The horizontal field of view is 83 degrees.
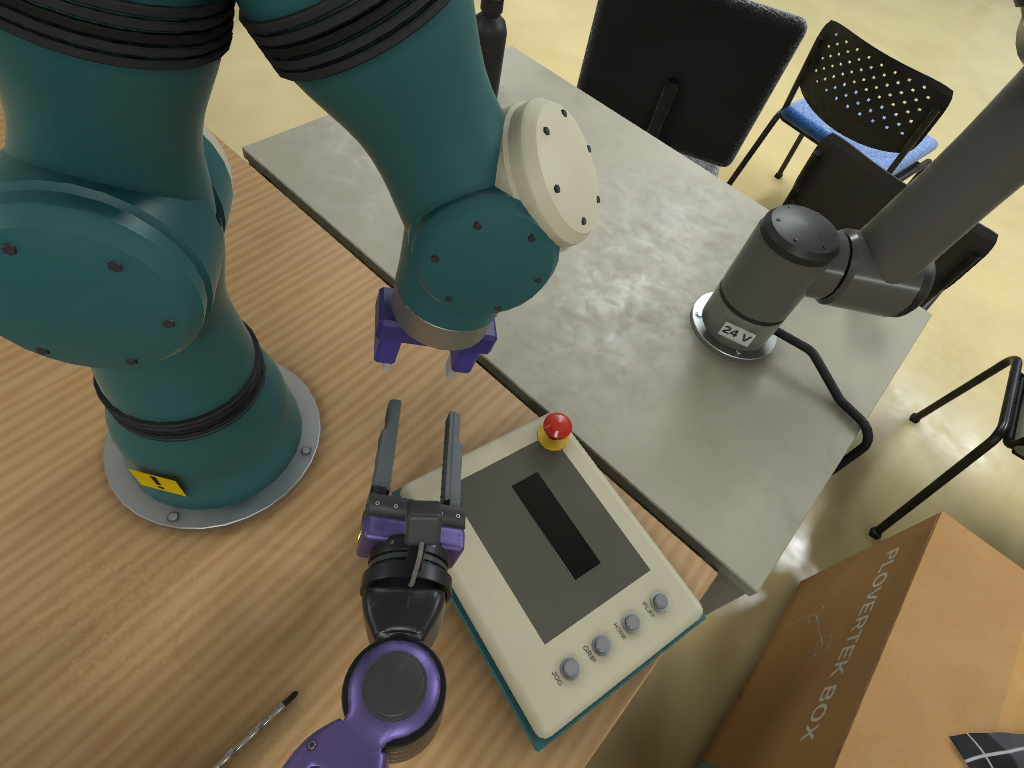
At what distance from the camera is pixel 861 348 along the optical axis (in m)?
1.007

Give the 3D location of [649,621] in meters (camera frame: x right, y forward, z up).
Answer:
(0.148, 0.628, -0.256)

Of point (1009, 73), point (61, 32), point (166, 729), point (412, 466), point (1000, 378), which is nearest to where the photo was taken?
point (61, 32)

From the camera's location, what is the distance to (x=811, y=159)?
1465 mm

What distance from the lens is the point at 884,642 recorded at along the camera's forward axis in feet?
3.249

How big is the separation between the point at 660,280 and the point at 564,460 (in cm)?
45.1

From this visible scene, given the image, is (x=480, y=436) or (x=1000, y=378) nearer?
(x=480, y=436)

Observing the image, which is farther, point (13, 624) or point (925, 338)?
point (925, 338)

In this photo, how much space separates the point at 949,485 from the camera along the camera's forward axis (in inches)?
71.68

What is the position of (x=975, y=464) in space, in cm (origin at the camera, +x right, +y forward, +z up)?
(150.2, 188.6, -26.1)

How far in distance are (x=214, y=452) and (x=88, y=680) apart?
24.4 cm

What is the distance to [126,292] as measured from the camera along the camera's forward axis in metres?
0.390

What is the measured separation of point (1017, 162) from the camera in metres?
0.662

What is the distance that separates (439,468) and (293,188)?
606 millimetres

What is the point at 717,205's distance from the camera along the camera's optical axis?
1.172m

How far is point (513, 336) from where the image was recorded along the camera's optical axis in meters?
0.895

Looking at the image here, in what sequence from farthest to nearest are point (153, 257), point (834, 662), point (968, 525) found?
point (968, 525)
point (834, 662)
point (153, 257)

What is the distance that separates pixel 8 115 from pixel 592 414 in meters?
0.675

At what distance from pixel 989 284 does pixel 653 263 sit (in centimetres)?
226.2

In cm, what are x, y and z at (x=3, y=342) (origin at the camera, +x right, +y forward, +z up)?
(-65.6, 75.0, 5.4)

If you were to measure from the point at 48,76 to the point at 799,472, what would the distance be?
897 millimetres

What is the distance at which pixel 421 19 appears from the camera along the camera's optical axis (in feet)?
1.025

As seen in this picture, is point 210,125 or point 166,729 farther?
point 210,125
